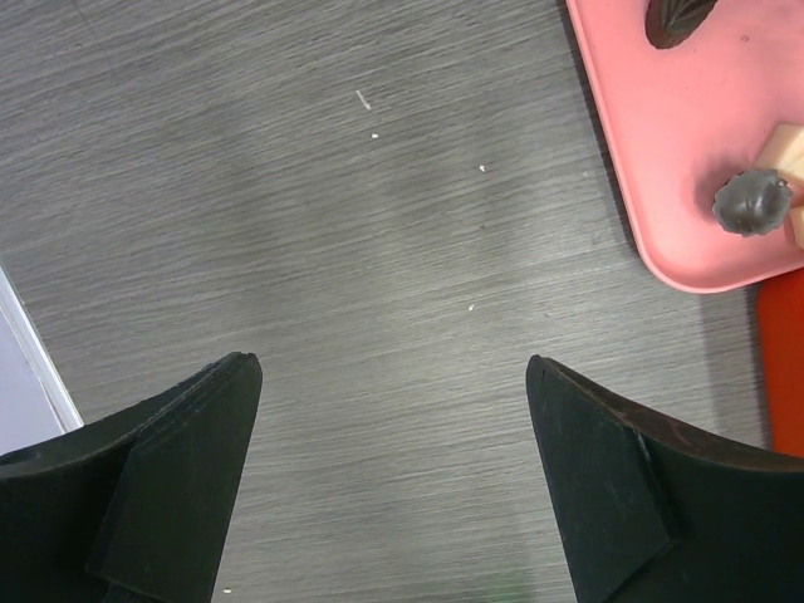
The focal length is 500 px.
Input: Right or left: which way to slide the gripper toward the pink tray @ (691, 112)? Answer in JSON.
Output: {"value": "right"}
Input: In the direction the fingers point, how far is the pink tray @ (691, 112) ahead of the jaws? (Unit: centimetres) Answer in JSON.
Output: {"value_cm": 12}
